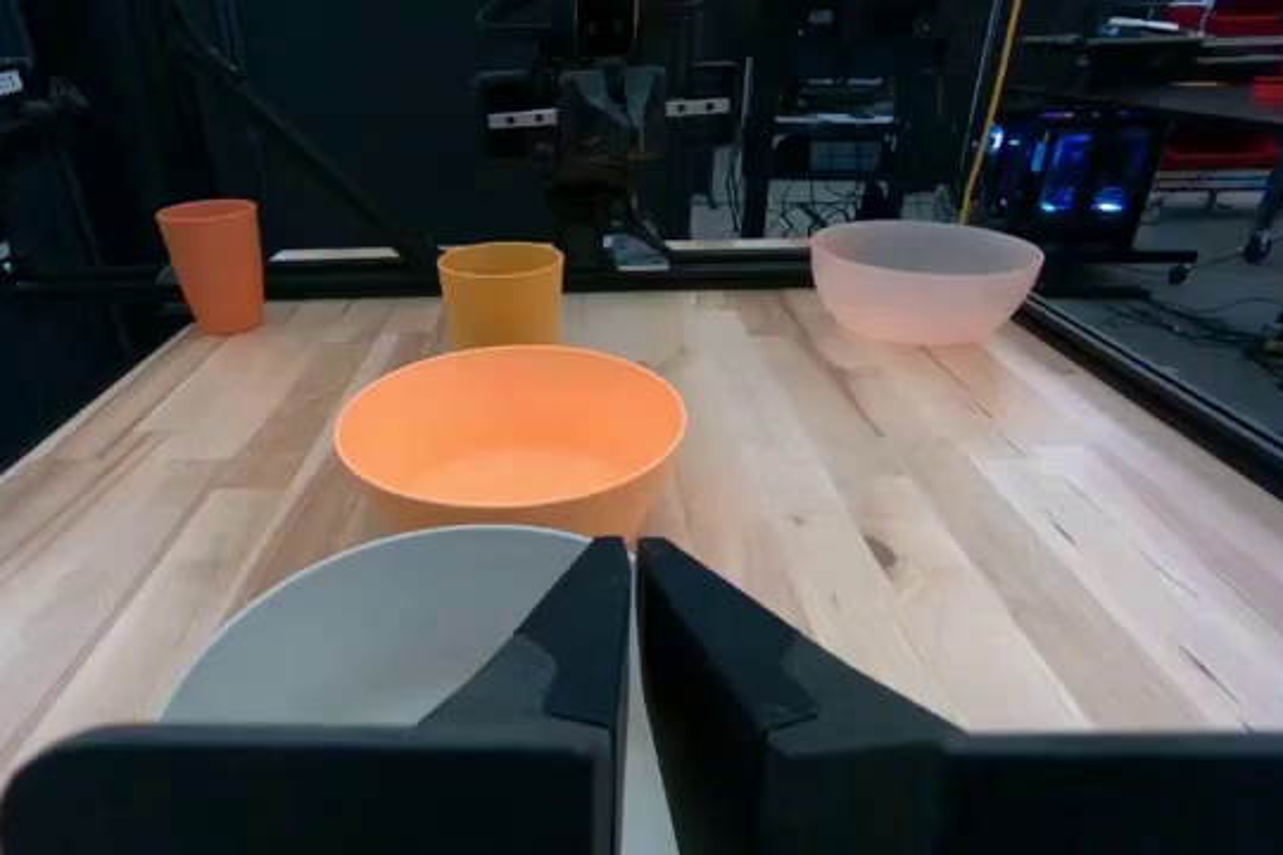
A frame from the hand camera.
Prompt: More than 10 centimeters wide: is that true of the orange cup at 210,229?
Response: no

Prompt: From where this photo was taken, how far away is the orange cup at 210,229? Round it.
Response: 63 centimeters

Prompt: How far does the camera sit from the orange bowl at 521,435? Round it.
Response: 45 centimeters

Prompt: i need the depth for the pink bowl at 923,283
Round it.
Response: 57 centimeters

